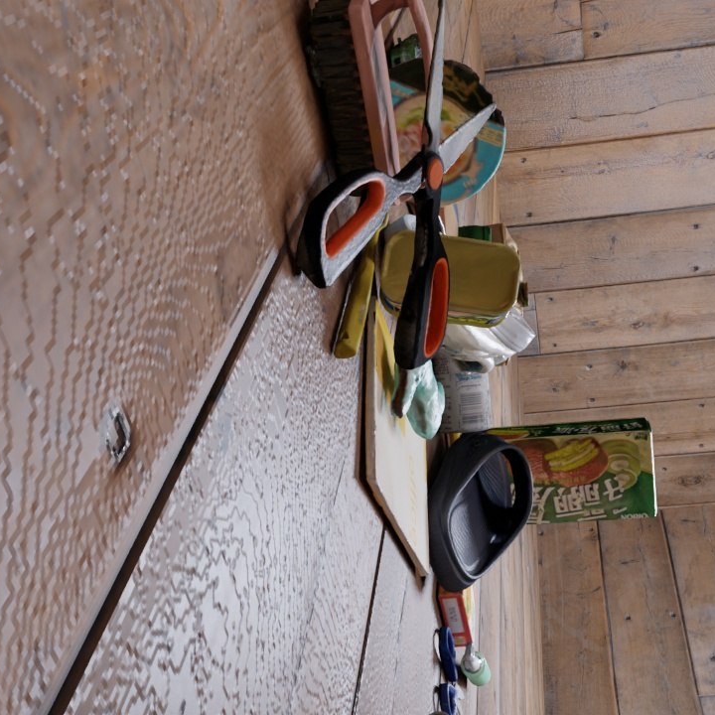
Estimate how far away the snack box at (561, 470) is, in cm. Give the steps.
Opposite edges: (486, 431), (647, 420)
Physical size across the line of sight ~ 20.1 cm
Size in pixels = sqrt((647 - 486)**2 + (431 - 420)**2) = 161 px
Focal length ~ 910 px
Distance = focal length * physical size / size in pixels = 910 * 20.1 / 161 = 113.6 cm
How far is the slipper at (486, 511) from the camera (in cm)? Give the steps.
Opposite edges: (463, 433), (463, 590)
Physical size across the line of sight ~ 15.4 cm
Size in pixels = 590 - 433 = 157 px
Distance = focal length * physical size / size in pixels = 910 * 15.4 / 157 = 89.3 cm
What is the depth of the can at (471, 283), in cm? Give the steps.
Opposite edges: (379, 266), (521, 287)
Physical size across the line of sight ~ 10.5 cm
Size in pixels = sqrt((521 - 379)**2 + (287 - 266)**2) = 144 px
Distance = focal length * physical size / size in pixels = 910 * 10.5 / 144 = 66.4 cm
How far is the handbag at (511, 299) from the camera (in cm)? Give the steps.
Opposite edges: (496, 224), (491, 370)
Physical size across the line of sight ~ 21.2 cm
Size in pixels = sqrt((496 - 491)**2 + (370 - 224)**2) = 146 px
Distance = focal length * physical size / size in pixels = 910 * 21.2 / 146 = 132.1 cm
